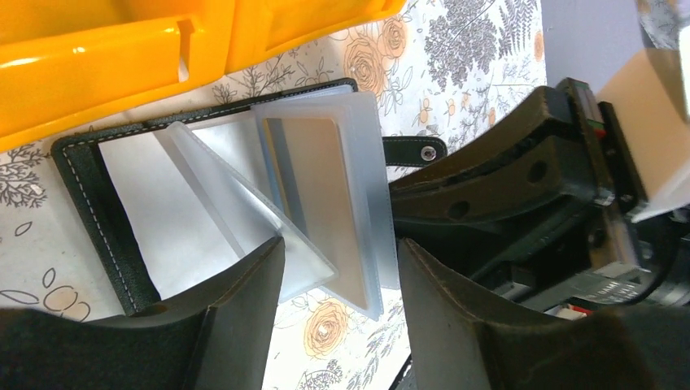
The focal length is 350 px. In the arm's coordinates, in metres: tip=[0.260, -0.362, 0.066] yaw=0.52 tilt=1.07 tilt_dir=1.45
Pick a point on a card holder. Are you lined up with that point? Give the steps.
Card holder: at (77, 154)
Spot straight below the gripper: (315, 237)
Error right in the image: about -0.081 m
Error up in the image: about 0.036 m
Image right, in the arm's axes = (cos(yaw), sin(yaw)) = (cos(0.52), sin(0.52)) = (0.868, 0.497)
Image up, in the arm's axes = (-sin(yaw), cos(yaw)) = (-0.497, 0.868)
Move = error right * image right + error up * image up = -0.081 * (0.868, 0.497) + 0.036 * (-0.497, 0.868) = (-0.088, -0.009) m
New position = tip + move = (0.260, -0.362) + (-0.088, -0.009) = (0.172, -0.371) m
Length of the move = sqrt((-0.088)^2 + (-0.009)^2) = 0.088 m
Lined up (within 0.02 m)? 0.088 >= 0.02, so no
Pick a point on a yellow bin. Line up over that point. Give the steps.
Yellow bin: at (102, 56)
Spot straight below the gripper: (315, 237)
Error right in the image: about -0.080 m
Error up in the image: about 0.061 m
Image right, in the arm's axes = (cos(yaw), sin(yaw)) = (cos(0.52), sin(0.52)) = (0.868, 0.497)
Image up, in the arm's axes = (-sin(yaw), cos(yaw)) = (-0.497, 0.868)
Move = error right * image right + error up * image up = -0.080 * (0.868, 0.497) + 0.061 * (-0.497, 0.868) = (-0.100, 0.013) m
New position = tip + move = (0.260, -0.362) + (-0.100, 0.013) = (0.160, -0.349) m
Length of the move = sqrt((-0.100)^2 + 0.013^2) = 0.101 m
Lined up to begin with (within 0.02 m)? 0.101 >= 0.02, so no
